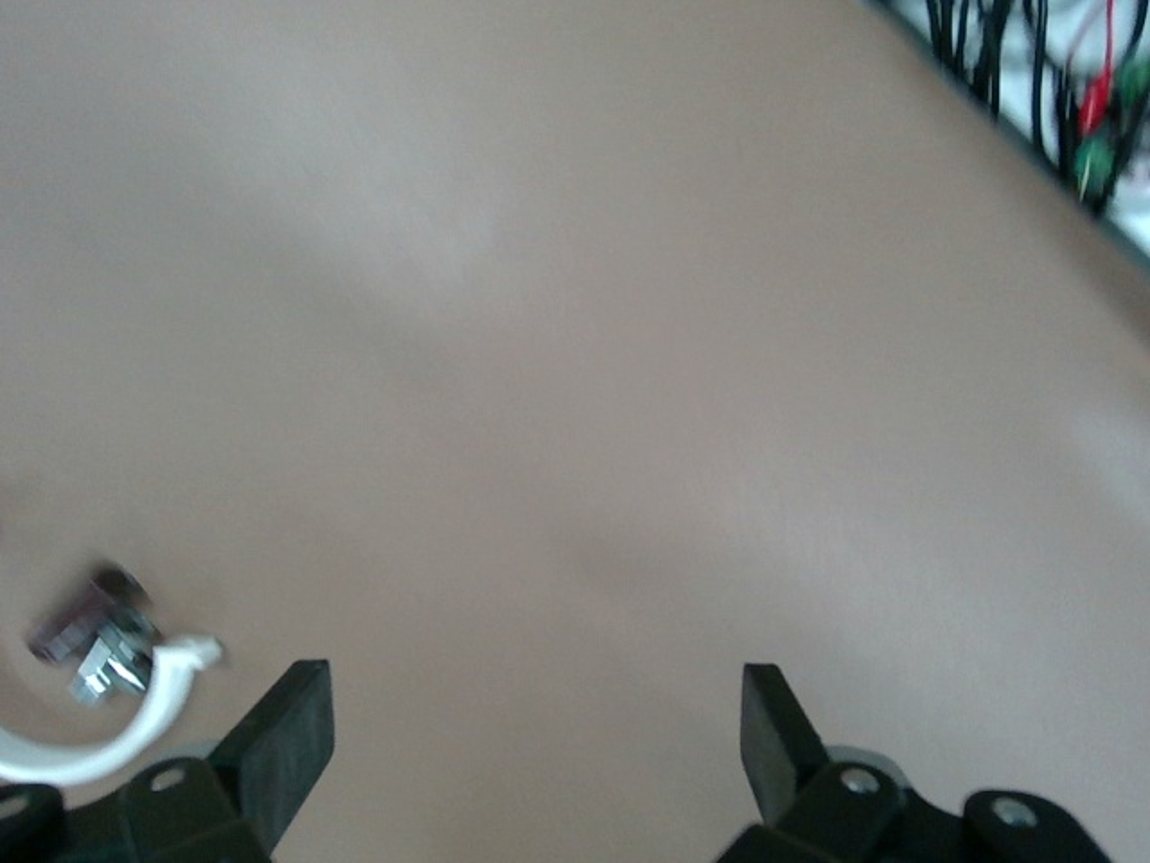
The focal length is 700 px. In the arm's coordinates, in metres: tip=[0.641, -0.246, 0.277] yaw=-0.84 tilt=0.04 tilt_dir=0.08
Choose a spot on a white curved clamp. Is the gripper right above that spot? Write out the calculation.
White curved clamp: at (65, 768)
Going straight down, the gripper lands at: (553, 514)
Error right in the image ≈ -0.311 m
Error up in the image ≈ -0.154 m
Image right, in the arm's axes = (cos(yaw), sin(yaw)) = (cos(-0.84), sin(-0.84)) = (0.667, -0.745)
Image up, in the arm's axes = (-sin(yaw), cos(yaw)) = (0.745, 0.667)
Move = error right × image right + error up × image up = -0.311 × (0.667, -0.745) + (-0.154) × (0.745, 0.667) = (-0.322, 0.129) m
New position = tip + move = (0.641, -0.246) + (-0.322, 0.129) = (0.319, -0.117) m
Distance to move = √((-0.322)² + 0.129²) = 0.347 m
Lined up (within 0.02 m)? 0.347 ≥ 0.02, so no
